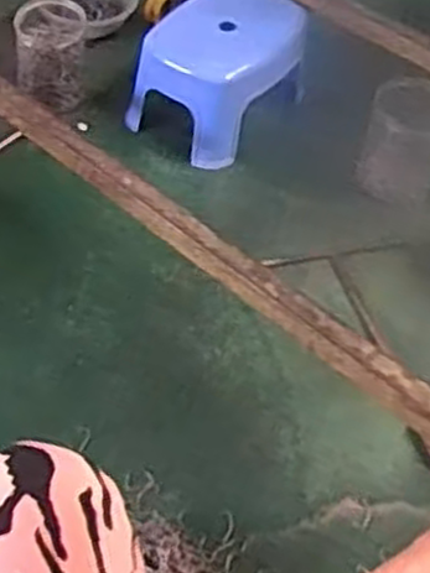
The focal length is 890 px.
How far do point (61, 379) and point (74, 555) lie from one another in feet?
1.674

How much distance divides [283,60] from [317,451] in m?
0.536

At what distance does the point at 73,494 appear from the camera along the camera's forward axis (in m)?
0.488

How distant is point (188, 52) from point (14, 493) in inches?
32.91

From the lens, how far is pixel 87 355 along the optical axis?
0.994 meters

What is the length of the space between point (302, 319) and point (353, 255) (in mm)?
278

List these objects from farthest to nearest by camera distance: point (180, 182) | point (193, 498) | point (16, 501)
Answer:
point (180, 182) → point (193, 498) → point (16, 501)

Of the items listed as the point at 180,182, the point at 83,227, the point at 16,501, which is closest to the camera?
the point at 16,501

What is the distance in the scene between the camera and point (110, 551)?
0.499 m

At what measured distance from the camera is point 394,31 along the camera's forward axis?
1.211 metres

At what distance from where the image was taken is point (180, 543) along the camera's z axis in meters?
0.847

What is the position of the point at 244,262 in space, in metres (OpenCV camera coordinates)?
(0.028, -0.025, 0.905)

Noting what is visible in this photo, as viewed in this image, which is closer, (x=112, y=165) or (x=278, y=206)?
(x=112, y=165)

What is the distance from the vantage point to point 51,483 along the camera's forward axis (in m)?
0.485

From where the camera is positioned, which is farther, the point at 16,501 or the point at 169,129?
the point at 169,129

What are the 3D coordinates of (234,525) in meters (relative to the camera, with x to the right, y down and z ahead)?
(0.015, 0.220, 0.904)

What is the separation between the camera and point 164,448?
95.0 centimetres

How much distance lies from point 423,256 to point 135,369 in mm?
383

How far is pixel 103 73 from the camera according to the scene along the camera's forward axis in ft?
4.413

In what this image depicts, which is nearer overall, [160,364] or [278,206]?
[160,364]

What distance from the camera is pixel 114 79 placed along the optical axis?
4.426 feet

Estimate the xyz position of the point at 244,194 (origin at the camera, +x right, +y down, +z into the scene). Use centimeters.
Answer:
(3.9, -12.4, 120.7)

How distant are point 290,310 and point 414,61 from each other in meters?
0.463
